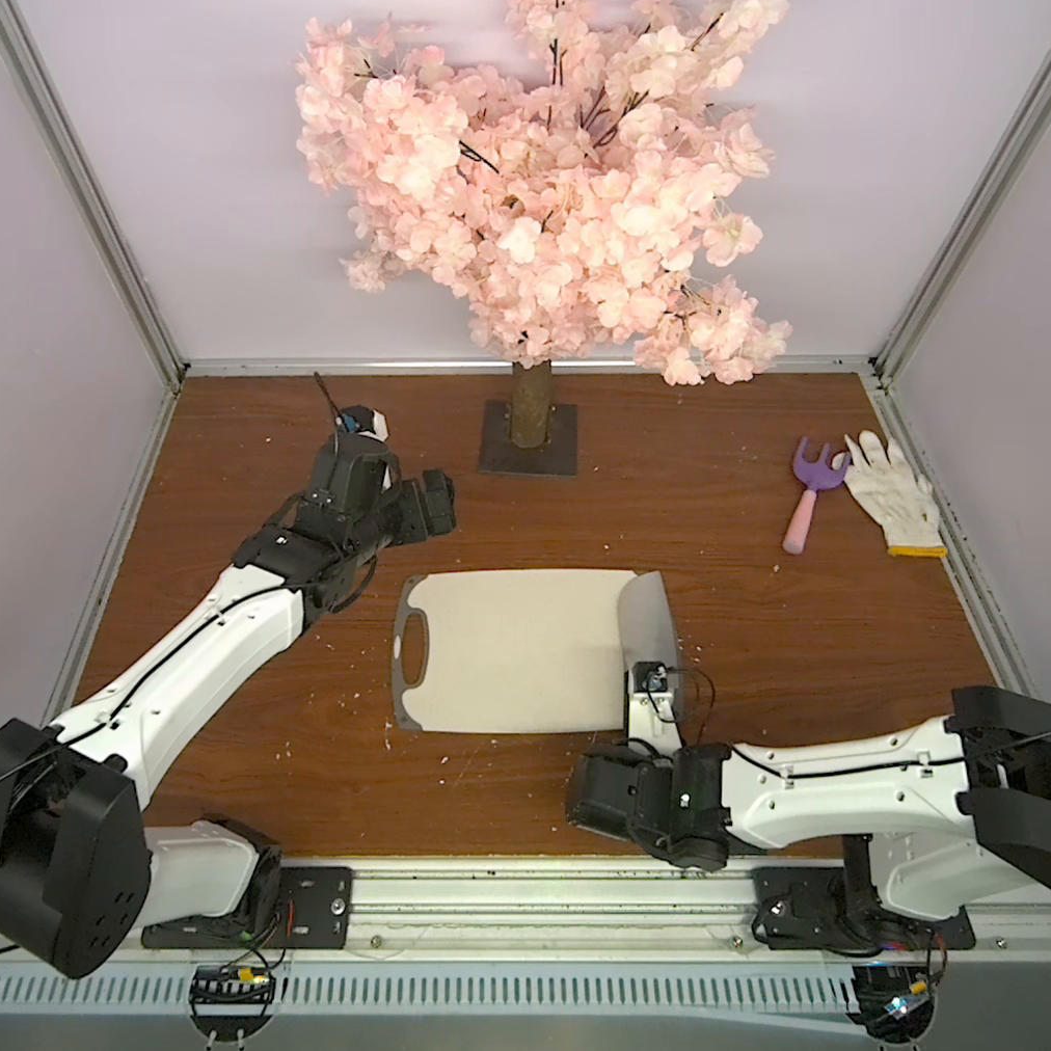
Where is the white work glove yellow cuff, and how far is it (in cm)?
(906, 506), 105.4 cm
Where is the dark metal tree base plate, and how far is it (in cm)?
(499, 451), 112.5 cm
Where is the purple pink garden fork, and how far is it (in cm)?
(820, 474), 107.5 cm
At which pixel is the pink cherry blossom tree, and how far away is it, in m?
(582, 191), 0.659 m
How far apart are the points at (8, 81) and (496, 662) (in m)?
0.889
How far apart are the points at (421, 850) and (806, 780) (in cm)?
44.9
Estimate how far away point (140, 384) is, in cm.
122.0
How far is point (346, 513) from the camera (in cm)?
64.0
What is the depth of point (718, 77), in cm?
67.3
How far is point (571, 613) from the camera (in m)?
0.958
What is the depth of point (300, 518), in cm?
64.7
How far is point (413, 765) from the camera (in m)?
0.845
